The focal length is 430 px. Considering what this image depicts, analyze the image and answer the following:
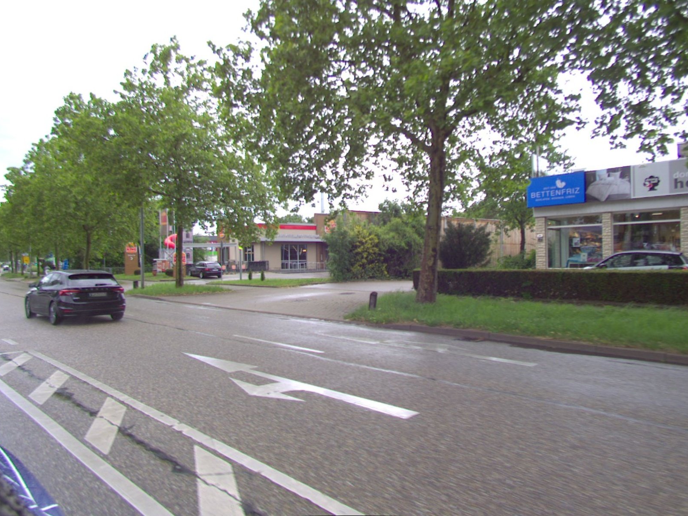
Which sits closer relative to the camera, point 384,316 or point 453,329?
point 453,329

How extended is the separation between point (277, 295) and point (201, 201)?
5759 mm

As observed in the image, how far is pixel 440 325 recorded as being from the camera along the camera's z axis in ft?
32.3

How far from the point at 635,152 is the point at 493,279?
5.74 m

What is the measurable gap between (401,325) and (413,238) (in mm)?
19247

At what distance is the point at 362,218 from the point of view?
31546 mm

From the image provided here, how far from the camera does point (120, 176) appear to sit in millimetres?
18404

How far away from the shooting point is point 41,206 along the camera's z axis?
103 ft

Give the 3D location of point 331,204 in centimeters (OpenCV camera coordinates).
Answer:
(-49, -211, 1723)

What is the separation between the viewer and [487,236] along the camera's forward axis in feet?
58.3

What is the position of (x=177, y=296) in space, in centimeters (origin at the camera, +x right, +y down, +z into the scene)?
(-818, 187, 2137)

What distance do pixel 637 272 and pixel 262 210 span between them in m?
19.0

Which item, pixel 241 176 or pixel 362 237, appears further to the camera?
pixel 362 237

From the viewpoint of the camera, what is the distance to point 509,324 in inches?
352

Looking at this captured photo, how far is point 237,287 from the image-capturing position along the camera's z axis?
88.5 feet

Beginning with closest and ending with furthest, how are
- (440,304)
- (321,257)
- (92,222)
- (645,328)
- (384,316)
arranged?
1. (645,328)
2. (384,316)
3. (440,304)
4. (92,222)
5. (321,257)

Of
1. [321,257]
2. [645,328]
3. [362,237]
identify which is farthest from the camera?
[321,257]

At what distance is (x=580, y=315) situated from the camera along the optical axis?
9.71 metres

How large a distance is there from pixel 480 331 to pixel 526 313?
201cm

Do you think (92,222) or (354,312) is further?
(92,222)

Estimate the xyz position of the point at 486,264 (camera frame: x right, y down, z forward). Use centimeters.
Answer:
(594, 24, 1764)

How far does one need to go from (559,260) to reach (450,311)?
16.5 metres

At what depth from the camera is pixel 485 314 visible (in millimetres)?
10373
